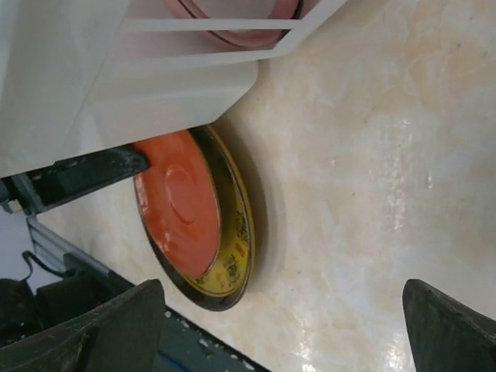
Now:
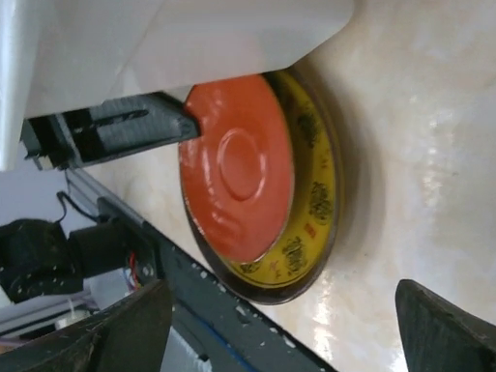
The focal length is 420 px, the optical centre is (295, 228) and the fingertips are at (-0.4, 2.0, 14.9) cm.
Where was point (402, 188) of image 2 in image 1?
[316, 210]
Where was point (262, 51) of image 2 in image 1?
[187, 112]
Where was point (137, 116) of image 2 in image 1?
[91, 158]
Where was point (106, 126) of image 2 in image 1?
[63, 171]
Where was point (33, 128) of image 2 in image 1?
[0, 180]
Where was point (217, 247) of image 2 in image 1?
[174, 263]
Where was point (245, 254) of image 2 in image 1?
[196, 269]
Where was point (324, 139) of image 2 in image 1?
[238, 177]
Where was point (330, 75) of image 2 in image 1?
[245, 127]
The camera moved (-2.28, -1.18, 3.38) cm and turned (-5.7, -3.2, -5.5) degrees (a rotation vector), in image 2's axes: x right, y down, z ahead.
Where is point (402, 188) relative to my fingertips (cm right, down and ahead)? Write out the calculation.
Match in image 1: (316, 210)
Lens distortion: small
With the camera's turn undone = (316, 210) rotated by (5.7, 3.2, 5.5) degrees = (344, 171)
Parallax in x = 344 - 402 = -58 px
Pixels from centre = 344 - 295 = 49 px
Depth = (focal length * move right - pixels from centre * move ahead) / parallax = (420 * (-2.28) - 49 * 3.38) / (-58) = (-957.6 - 165.62) / (-58) = -1123.22 / (-58) = 19.4 cm
Right of the camera = (x - centre x) * depth / focal length = (402 - 295) * 19.4 / 420 = 4.9 cm
Down from the camera = (y - centre y) * depth / focal length = (188 - 228) * 19.4 / 420 = -1.8 cm
Offset = (right, down, depth) - fingertips = (4.9, -1.8, 19.4) - (-0.4, 2.0, 14.9) = (5.3, -3.8, 4.5) cm
Between the fingers? no
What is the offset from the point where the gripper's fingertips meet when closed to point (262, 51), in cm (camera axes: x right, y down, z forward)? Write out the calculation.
Match in image 1: (187, 112)
Lens distortion: small
With the camera's turn undone = (187, 112) rotated by (5.7, 3.2, 5.5) degrees = (222, 58)
Parallax in x = 222 - 262 = -40 px
Pixels from centre = 222 - 295 = -73 px
Depth = (focal length * move right - pixels from centre * move ahead) / parallax = (420 * (-2.28) - (-73) * 3.38) / (-40) = (-957.6 - (-246.74)) / (-40) = -710.86 / (-40) = 17.8 cm
Right of the camera = (x - centre x) * depth / focal length = (262 - 295) * 17.8 / 420 = -1.4 cm
Down from the camera = (y - centre y) * depth / focal length = (51 - 228) * 17.8 / 420 = -7.5 cm
Offset = (right, down, depth) - fingertips = (-1.4, -7.5, 17.8) - (-0.4, 2.0, 14.9) = (-1.0, -9.5, 2.9) cm
Between the fingers? no
